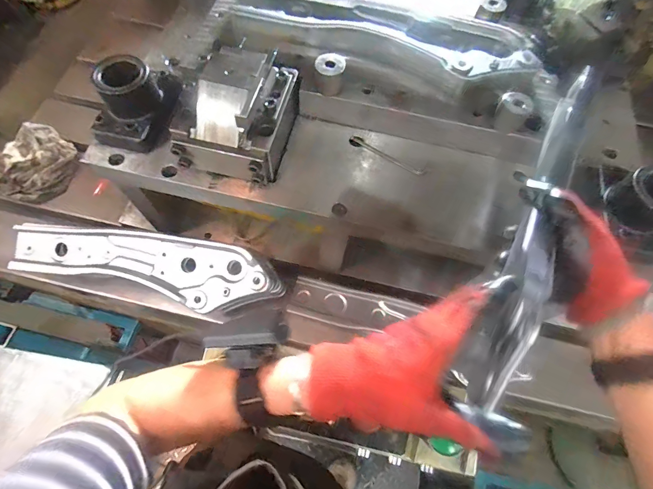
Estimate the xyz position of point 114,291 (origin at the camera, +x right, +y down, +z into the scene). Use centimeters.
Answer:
(-39.7, 8.9, 64.2)

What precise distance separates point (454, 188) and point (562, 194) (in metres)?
0.175

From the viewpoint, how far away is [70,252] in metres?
0.577

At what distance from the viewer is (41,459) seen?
22.4 centimetres

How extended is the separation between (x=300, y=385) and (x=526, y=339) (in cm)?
17.7

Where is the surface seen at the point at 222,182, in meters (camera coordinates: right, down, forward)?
(-0.143, -0.085, 0.475)

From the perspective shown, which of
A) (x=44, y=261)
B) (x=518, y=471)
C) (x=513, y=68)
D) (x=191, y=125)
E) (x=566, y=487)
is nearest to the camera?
(x=191, y=125)

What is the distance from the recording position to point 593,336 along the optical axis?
0.298 m

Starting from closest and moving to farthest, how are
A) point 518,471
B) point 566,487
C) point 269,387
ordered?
1. point 269,387
2. point 566,487
3. point 518,471

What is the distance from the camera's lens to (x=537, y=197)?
0.325 meters

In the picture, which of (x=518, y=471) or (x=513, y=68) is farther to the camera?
(x=518, y=471)

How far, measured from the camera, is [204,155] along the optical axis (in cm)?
47.4

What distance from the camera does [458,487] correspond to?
1.363m

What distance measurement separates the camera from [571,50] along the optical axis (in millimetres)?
518

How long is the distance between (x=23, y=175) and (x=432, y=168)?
0.774m

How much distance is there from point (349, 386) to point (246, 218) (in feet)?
1.588

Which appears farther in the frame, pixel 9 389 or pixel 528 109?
pixel 9 389

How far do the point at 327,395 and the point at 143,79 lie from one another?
44.9cm

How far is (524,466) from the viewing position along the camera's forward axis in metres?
1.571

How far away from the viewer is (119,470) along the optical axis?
0.234 metres

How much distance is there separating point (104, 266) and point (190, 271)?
14.2cm

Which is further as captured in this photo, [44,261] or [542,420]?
[542,420]

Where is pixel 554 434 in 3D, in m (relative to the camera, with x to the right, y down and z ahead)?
(1.008, 0.840, 1.496)
